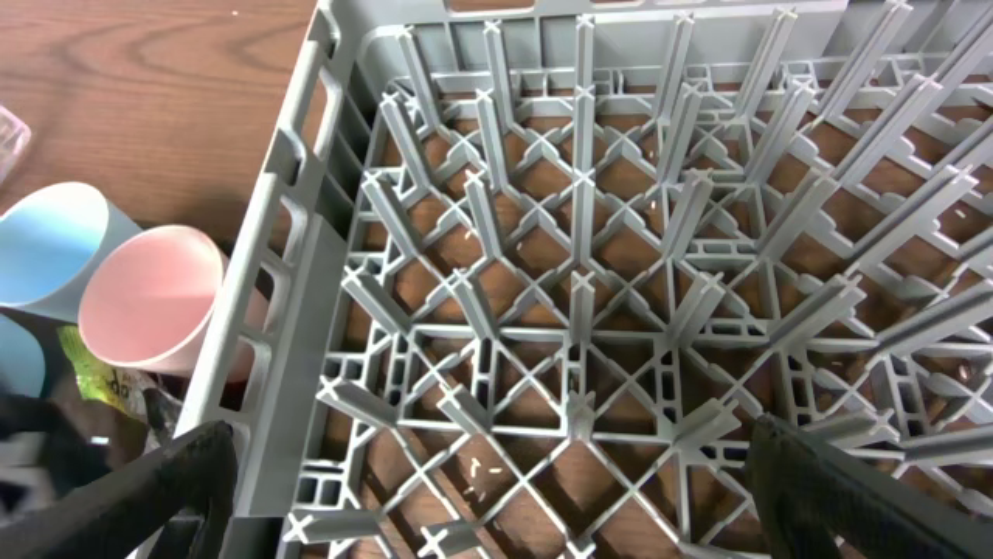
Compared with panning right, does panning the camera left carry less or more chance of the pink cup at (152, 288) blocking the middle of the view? more
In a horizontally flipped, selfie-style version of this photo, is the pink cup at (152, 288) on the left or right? right
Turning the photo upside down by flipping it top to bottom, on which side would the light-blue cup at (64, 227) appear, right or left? left
